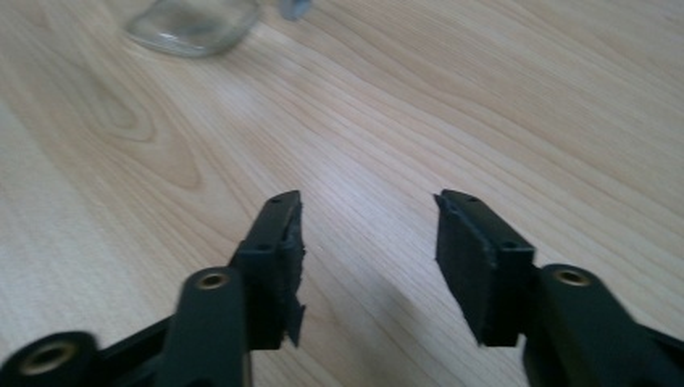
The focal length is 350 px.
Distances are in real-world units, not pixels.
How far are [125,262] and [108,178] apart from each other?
0.041 meters

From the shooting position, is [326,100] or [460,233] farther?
[326,100]

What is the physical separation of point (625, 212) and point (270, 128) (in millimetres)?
157

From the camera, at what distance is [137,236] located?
130 millimetres

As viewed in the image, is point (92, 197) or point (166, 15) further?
point (166, 15)

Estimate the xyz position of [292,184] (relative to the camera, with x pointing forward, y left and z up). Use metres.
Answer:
(0.145, 0.020, 0.004)

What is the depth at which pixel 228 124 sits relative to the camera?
0.162 meters

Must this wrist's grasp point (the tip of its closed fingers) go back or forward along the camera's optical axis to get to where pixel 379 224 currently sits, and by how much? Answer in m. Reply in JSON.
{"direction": "forward", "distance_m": 0.024}

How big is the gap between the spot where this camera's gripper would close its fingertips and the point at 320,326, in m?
0.039

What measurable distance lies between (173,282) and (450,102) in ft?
0.485

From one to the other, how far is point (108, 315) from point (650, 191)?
21.9 cm

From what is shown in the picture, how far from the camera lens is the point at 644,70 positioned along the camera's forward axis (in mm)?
196

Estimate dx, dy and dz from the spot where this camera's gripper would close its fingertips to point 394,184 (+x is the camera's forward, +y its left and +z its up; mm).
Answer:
(35, -14, 12)

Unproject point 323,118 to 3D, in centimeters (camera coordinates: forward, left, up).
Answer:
(16.6, 0.8, 3.6)

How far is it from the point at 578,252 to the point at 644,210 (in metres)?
0.041

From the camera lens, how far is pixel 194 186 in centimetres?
14.3

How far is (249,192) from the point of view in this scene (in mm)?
142

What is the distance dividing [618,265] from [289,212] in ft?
0.419

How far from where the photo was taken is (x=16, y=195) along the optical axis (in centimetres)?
13.7

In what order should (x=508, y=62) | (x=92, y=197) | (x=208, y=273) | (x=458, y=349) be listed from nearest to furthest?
(x=208, y=273) → (x=458, y=349) → (x=92, y=197) → (x=508, y=62)

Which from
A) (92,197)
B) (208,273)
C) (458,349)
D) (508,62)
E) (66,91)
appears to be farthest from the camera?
(508,62)

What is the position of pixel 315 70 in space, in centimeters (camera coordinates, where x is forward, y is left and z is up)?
(18.5, 1.3, 6.6)

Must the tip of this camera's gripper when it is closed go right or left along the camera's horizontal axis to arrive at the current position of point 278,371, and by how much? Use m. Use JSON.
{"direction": "left", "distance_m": 0.028}

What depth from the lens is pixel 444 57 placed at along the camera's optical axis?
19.6cm

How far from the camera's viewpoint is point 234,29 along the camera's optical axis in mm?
198

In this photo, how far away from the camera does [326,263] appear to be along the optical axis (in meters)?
0.127

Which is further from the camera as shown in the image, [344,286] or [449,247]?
[344,286]
